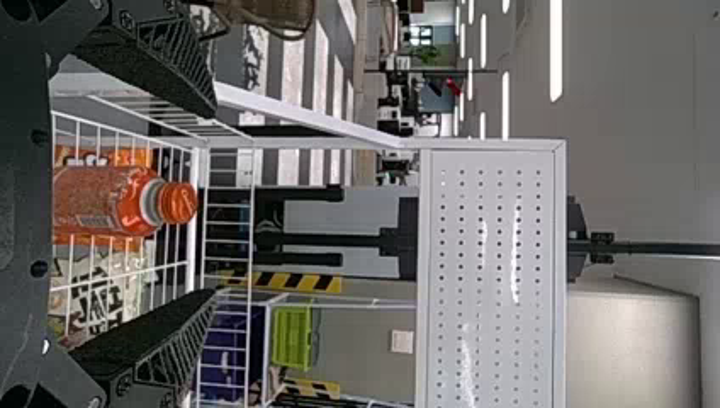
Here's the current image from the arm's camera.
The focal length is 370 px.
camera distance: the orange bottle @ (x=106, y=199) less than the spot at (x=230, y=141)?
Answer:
Yes
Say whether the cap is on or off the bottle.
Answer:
The cap is on the bottle.
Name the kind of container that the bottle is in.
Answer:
A white wire basket
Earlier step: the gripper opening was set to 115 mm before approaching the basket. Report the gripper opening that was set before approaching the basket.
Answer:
The gripper opening was set to 115 mm.
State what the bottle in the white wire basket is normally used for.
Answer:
Holding a drink
